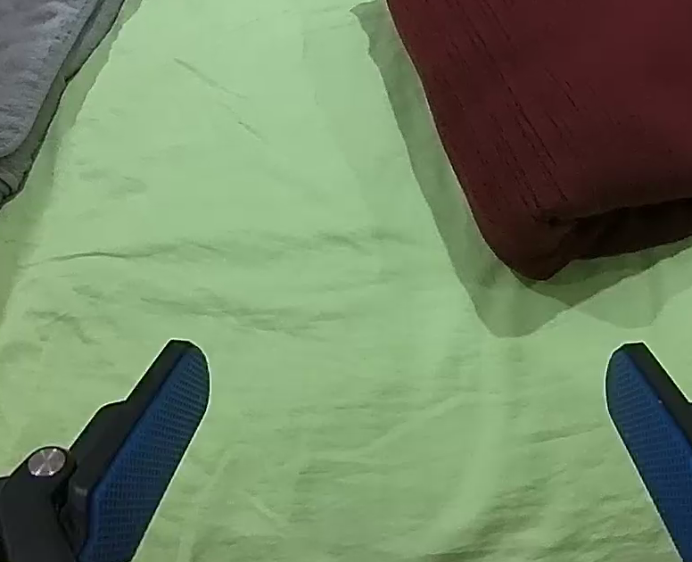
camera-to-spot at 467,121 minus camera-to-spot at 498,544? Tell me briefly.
Around 3.4 centimeters deeper.

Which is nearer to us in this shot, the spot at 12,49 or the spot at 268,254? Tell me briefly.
Going with the spot at 268,254.

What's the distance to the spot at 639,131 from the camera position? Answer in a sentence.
I'd say 20.6 centimeters.

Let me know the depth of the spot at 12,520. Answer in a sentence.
Its depth is about 6.5 centimeters.

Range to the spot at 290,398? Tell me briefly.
About 24.7 centimeters.

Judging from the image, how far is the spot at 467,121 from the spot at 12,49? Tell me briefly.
~37.7 centimeters

